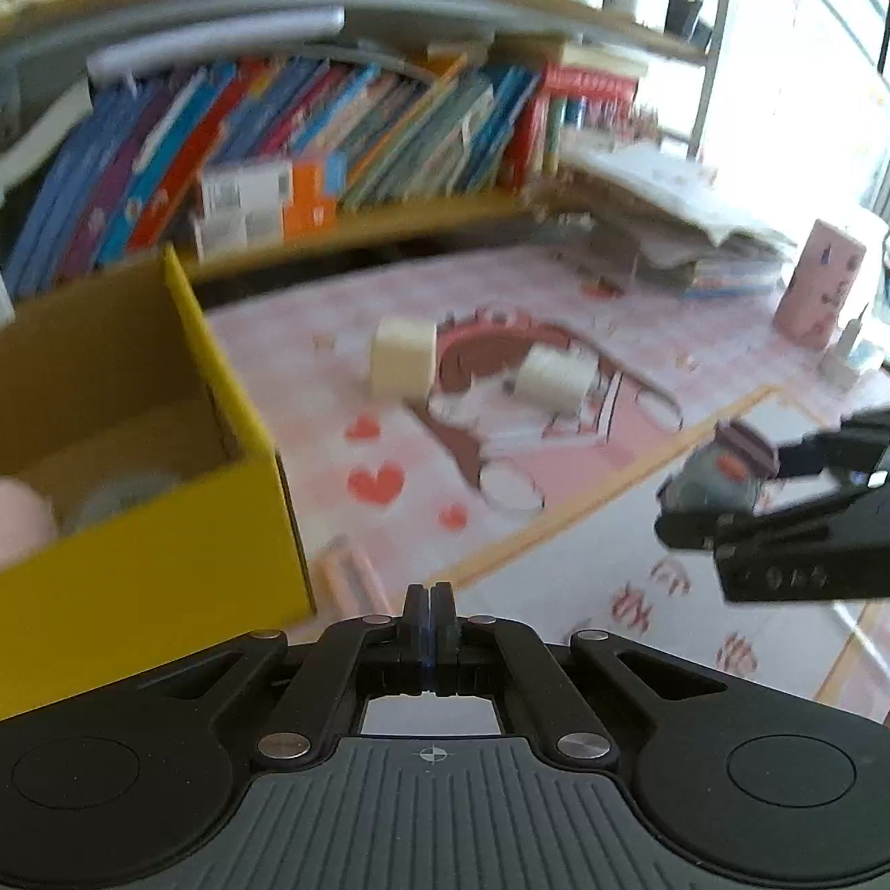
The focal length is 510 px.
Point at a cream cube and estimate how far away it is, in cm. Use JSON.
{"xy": [401, 357], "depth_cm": 32.8}
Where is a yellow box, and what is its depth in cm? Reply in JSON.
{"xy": [109, 375], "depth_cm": 29.0}
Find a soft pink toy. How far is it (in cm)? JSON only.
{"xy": [14, 520], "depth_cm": 18.5}
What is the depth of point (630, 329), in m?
0.46
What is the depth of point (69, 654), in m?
0.15
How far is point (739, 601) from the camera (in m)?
0.14
